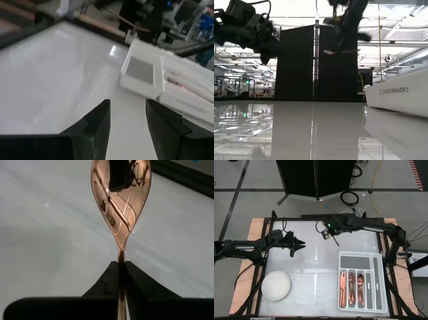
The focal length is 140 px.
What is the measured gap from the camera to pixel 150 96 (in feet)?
1.262

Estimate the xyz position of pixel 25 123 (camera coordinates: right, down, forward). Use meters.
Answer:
(-0.135, 0.074, 0.249)

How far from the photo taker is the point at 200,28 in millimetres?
3459

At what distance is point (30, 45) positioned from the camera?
16.71 inches

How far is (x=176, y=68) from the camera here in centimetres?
53.3

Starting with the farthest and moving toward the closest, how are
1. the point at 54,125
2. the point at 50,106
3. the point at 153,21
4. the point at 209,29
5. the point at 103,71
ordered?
the point at 209,29, the point at 153,21, the point at 103,71, the point at 50,106, the point at 54,125

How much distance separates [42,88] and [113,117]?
0.163 meters

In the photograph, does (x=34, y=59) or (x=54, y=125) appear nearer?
(x=54, y=125)

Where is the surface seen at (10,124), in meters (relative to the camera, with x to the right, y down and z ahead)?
(-0.155, 0.072, 0.242)

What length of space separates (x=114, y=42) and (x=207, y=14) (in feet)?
13.135

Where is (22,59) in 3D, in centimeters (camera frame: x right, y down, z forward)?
(-20.7, -5.1, 37.1)

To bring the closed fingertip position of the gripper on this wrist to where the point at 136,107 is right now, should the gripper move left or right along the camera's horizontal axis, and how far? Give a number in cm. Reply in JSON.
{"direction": "right", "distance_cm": 5.7}

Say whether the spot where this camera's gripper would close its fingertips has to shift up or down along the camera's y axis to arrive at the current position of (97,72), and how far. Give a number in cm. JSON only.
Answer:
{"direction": "up", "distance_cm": 4.3}

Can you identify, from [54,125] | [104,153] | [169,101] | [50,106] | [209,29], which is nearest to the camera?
[104,153]

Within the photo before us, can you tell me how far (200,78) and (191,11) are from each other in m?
3.021

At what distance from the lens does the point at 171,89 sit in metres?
0.405

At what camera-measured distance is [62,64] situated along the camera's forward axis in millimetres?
404

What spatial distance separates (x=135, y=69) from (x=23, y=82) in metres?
0.330

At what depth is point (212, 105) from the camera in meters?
0.397

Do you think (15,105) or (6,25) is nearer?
(15,105)

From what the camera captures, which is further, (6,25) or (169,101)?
(6,25)

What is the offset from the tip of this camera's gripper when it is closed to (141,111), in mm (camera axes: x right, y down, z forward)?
(68, 58, 242)

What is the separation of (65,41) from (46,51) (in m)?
0.101

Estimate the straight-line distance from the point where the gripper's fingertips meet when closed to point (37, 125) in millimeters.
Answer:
206

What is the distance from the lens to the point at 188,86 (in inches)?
17.63

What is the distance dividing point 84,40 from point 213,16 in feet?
13.332

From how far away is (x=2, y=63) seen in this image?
13.34 inches
